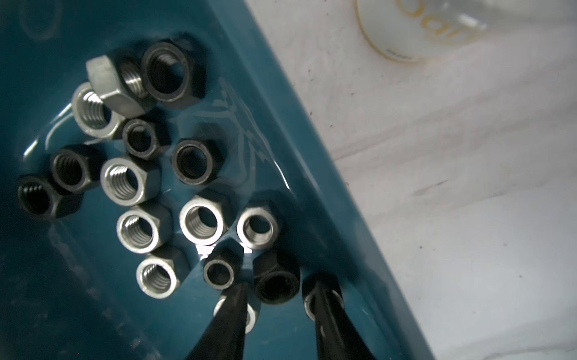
**Question:** distance from fingertips to the white jar at (415, 24)? Roughly is fine.
**Answer:** 108mm.

